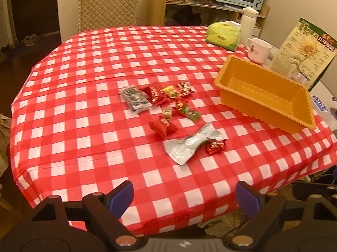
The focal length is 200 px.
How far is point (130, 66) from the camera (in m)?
0.564
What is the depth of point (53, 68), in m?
0.512
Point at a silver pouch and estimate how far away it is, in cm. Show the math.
Location: (191, 144)
Opposite edges: (169, 156), (214, 127)
Apparent size = √((214 − 169)² + (156 − 127)²) = 54 px
Physical size ≈ 10.9 cm
Distance = focal length × physical size ÷ apparent size = 200 × 10.9 ÷ 54 = 40.4 cm
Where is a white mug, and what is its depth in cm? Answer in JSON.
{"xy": [257, 50], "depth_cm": 69.6}
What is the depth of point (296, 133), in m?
0.492
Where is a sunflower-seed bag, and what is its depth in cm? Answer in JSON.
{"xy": [305, 52], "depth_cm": 57.8}
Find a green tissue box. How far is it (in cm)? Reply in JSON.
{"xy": [222, 35], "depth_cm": 73.4}
